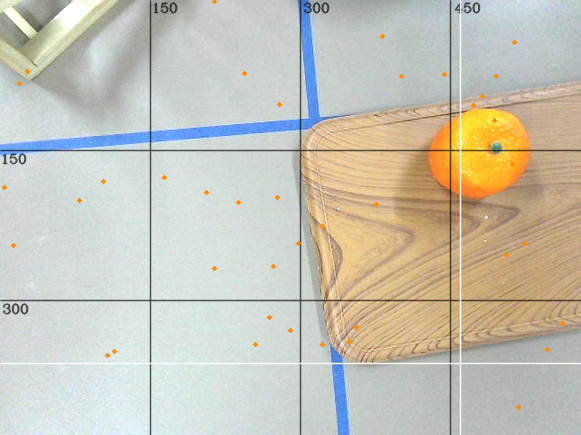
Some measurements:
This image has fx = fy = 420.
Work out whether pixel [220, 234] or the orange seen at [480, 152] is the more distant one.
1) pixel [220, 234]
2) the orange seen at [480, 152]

1

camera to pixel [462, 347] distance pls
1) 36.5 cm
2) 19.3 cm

1

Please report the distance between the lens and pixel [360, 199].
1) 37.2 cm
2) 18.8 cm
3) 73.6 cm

1

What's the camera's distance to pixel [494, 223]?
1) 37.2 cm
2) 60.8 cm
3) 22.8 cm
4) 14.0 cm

1

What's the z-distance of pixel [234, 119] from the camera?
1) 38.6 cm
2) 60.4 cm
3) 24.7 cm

1

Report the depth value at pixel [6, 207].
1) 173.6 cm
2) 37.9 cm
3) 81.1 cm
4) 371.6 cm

2

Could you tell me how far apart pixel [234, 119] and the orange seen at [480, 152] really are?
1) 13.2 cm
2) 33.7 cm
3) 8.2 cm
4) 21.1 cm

4

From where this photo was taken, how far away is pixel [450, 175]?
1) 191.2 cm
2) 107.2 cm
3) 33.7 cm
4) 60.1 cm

3

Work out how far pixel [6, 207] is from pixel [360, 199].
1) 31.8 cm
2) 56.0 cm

1

